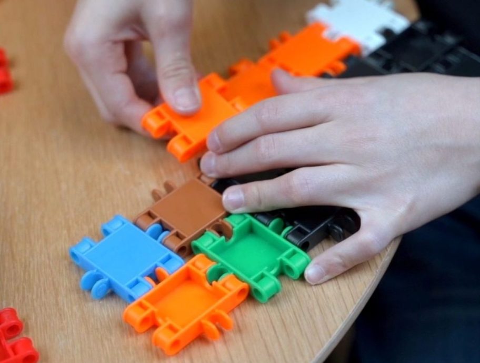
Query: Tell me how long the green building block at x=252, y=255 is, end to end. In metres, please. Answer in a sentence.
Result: Physically, the green building block at x=252, y=255 is about 0.046 metres in length.
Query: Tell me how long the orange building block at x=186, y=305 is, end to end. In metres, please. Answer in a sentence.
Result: Physically, the orange building block at x=186, y=305 is about 0.047 metres in length.
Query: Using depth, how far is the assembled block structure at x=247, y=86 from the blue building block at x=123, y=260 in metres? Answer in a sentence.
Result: The assembled block structure at x=247, y=86 and the blue building block at x=123, y=260 sit about 0.122 metres from each other.
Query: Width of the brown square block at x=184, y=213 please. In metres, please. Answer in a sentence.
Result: The true width of the brown square block at x=184, y=213 is 0.036 metres.
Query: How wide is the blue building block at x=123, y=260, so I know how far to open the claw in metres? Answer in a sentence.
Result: The width across the blue building block at x=123, y=260 works out to 0.039 metres.
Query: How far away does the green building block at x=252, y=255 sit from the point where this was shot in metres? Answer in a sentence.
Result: The depth of the green building block at x=252, y=255 is 0.397 metres.
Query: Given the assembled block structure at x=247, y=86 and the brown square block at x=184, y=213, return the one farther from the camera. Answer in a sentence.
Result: Of the assembled block structure at x=247, y=86 and the brown square block at x=184, y=213, the more distant from the viewpoint is the assembled block structure.
